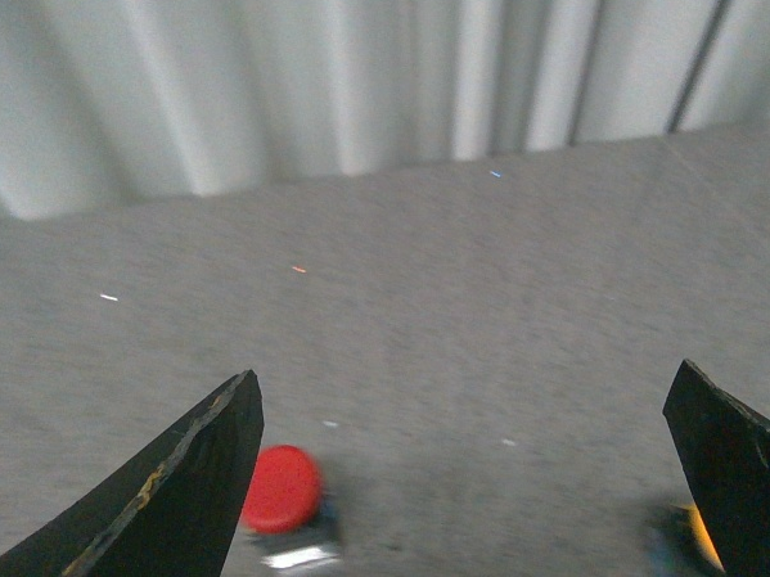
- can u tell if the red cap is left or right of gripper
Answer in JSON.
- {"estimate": "left"}
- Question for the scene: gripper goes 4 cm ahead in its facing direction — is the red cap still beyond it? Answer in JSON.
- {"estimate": true}
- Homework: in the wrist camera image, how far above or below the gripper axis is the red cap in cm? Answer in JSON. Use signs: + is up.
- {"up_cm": -12.5}
